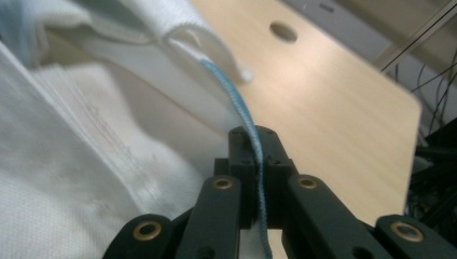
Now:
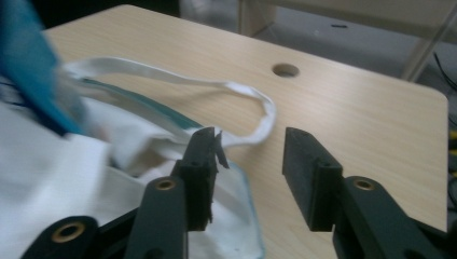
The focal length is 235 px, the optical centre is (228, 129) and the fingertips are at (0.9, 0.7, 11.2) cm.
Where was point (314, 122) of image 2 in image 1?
[299, 95]
